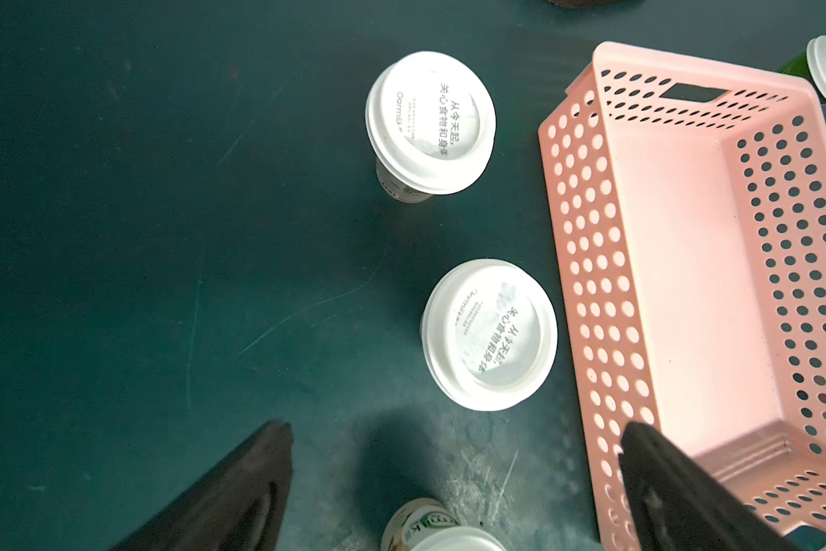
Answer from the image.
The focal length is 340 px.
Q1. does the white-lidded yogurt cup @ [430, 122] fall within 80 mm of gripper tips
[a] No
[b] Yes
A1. a

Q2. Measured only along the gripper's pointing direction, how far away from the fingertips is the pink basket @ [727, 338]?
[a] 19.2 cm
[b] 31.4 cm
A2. a

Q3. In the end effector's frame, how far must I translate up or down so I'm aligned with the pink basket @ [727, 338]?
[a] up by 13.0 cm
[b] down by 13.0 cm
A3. b

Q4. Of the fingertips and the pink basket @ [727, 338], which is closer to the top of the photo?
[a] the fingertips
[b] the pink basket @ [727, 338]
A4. b

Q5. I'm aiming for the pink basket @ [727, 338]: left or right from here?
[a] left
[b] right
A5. b

